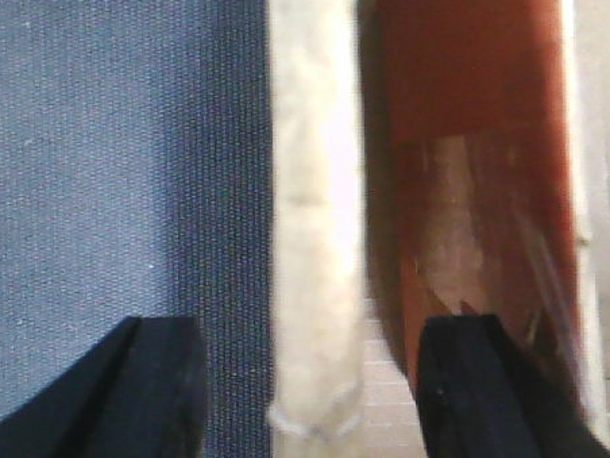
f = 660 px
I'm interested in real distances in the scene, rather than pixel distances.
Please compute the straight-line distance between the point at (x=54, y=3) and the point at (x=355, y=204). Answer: About 0.204 m.
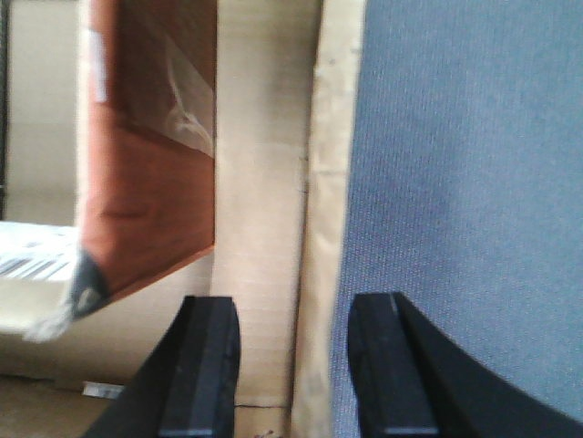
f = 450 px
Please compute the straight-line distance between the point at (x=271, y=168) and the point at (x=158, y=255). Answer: About 0.142 m.
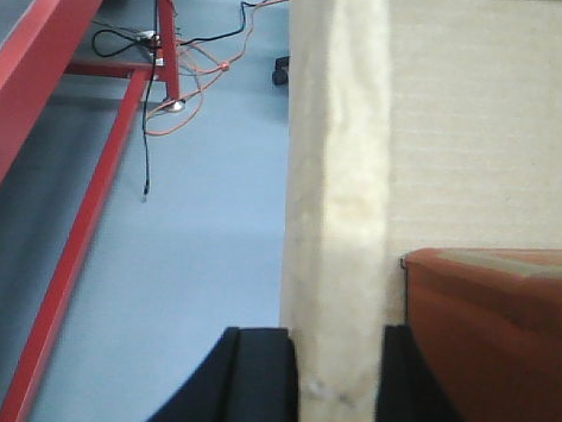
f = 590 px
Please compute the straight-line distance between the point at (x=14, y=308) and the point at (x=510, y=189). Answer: About 1.500 m.
